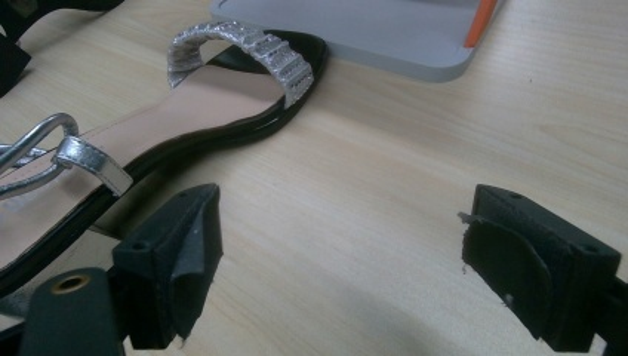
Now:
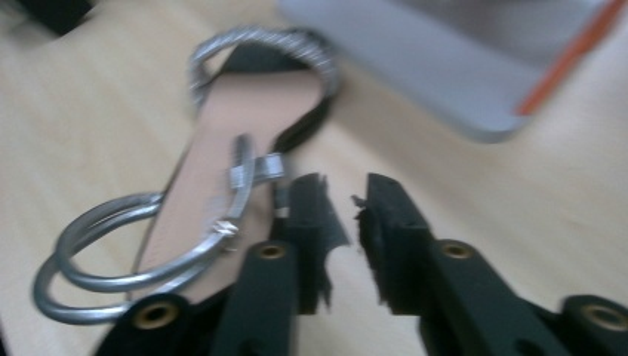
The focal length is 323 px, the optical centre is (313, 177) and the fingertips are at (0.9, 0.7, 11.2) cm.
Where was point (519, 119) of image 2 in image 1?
[469, 51]
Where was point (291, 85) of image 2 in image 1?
[254, 87]
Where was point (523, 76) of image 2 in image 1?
[462, 16]
